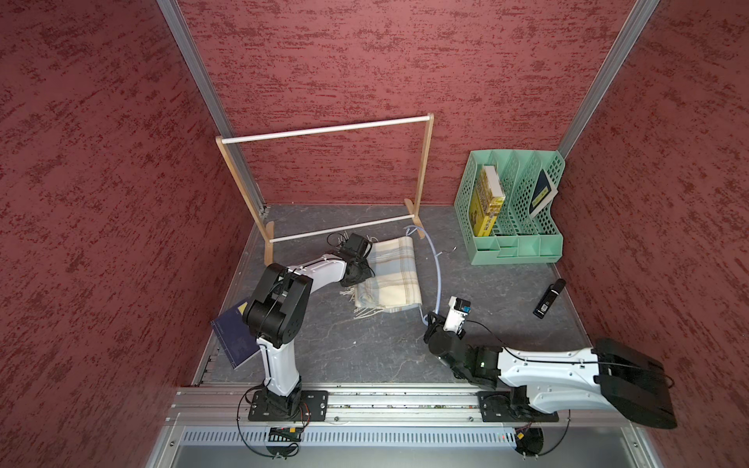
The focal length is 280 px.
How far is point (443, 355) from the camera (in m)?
0.611
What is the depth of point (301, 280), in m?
0.524
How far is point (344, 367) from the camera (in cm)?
82.0
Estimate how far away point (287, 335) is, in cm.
50.9
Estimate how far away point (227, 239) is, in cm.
102.8
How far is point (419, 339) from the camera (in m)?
0.873
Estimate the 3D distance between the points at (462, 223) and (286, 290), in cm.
78.6
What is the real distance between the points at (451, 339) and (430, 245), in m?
0.359
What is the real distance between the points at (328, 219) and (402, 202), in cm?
33.3
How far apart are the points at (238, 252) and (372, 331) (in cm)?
62.3
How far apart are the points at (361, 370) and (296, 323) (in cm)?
37.9
